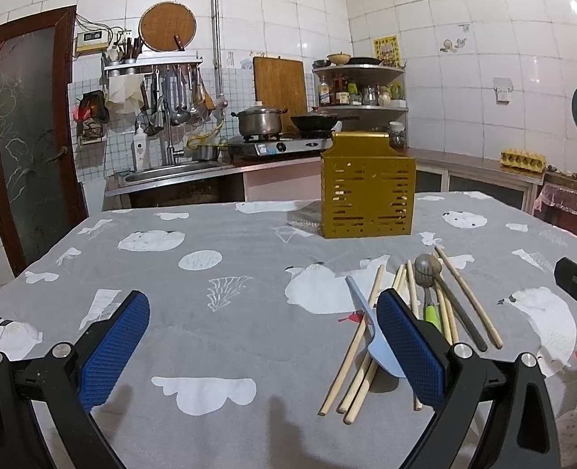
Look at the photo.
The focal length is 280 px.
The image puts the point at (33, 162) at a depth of 3 ft.
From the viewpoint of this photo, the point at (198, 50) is 5 ft away.
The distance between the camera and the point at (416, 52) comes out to 5 ft.
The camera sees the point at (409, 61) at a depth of 6 ft.
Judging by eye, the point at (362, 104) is 6 ft from the camera.
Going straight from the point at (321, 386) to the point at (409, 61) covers 8 ft.
